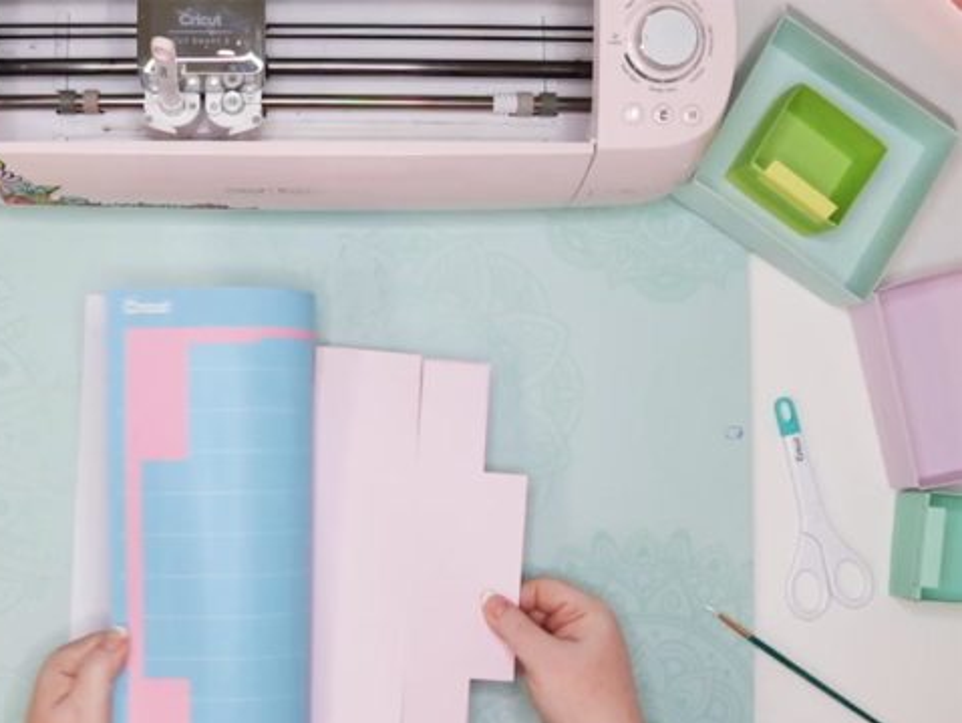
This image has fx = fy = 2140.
The scissors at [818, 536] length (feet)? Answer: 0.4 feet.
